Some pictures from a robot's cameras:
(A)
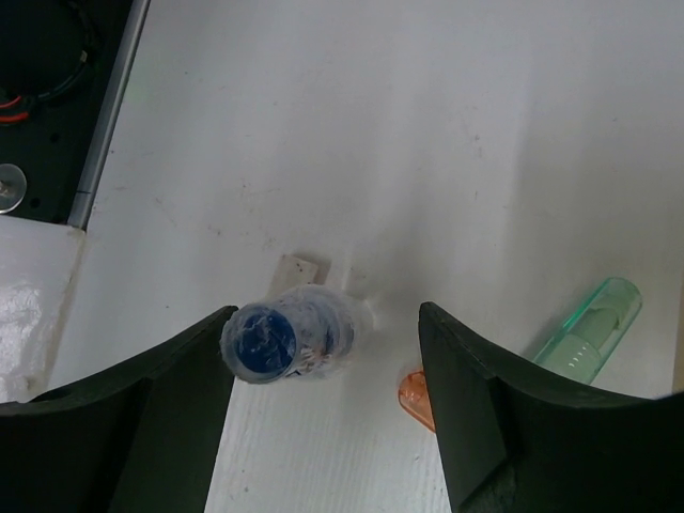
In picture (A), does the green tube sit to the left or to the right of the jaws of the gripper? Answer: right
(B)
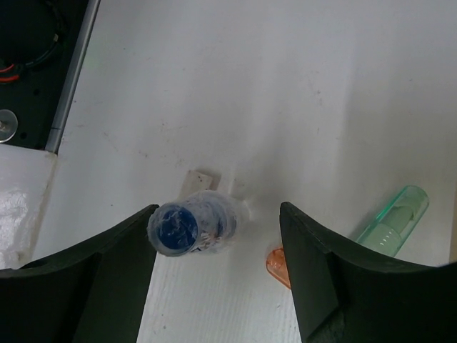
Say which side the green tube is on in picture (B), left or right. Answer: right
